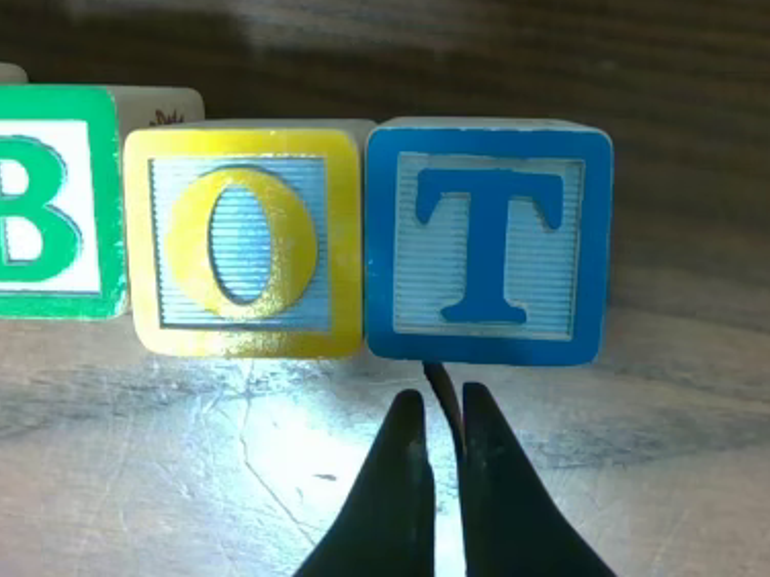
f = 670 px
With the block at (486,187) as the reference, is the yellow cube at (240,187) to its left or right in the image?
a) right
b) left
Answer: b) left
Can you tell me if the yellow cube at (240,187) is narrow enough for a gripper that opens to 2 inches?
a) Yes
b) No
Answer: a) Yes
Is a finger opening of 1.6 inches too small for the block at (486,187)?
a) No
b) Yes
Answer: a) No
